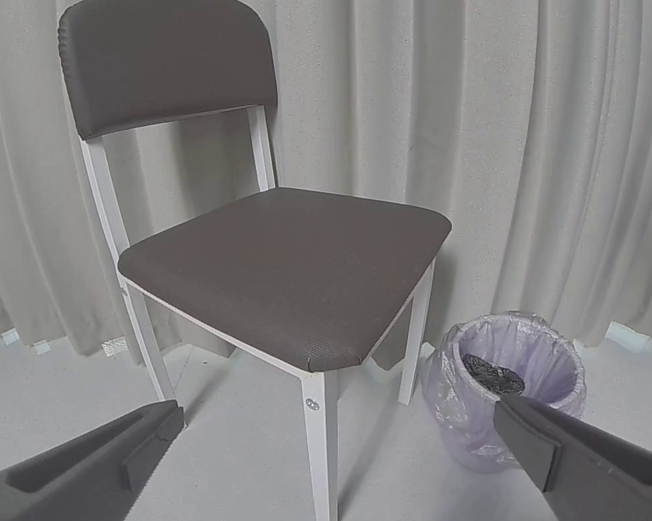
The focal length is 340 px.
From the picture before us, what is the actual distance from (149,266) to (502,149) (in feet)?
2.025

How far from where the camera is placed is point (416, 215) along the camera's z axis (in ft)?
1.750

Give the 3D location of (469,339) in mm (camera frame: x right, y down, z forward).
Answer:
(259, 146, 590)

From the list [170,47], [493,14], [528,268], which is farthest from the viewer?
[528,268]

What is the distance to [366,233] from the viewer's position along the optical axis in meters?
0.475

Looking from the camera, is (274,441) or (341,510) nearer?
(341,510)

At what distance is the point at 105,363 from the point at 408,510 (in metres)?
0.815

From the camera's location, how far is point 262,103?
24.16 inches

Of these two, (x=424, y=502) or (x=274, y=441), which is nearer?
(x=424, y=502)

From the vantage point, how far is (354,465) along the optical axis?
1.981 ft

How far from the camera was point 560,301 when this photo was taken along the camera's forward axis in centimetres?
72.6

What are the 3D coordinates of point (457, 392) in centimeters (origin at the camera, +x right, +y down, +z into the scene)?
(20.6, 21.1, 50.8)

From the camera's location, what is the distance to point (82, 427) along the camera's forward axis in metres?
0.650

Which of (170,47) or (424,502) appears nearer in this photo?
(170,47)

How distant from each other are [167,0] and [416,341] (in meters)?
0.723

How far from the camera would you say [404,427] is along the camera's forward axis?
67.2 centimetres

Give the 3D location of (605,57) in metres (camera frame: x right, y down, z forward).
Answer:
(0.509, -0.360, 0.449)

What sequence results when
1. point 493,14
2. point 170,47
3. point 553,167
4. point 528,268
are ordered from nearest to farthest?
point 170,47 → point 493,14 → point 553,167 → point 528,268

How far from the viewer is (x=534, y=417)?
0.076 m

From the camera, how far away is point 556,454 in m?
0.062

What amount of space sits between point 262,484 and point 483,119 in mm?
800

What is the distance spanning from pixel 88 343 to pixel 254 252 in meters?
0.750

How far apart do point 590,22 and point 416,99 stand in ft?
1.209
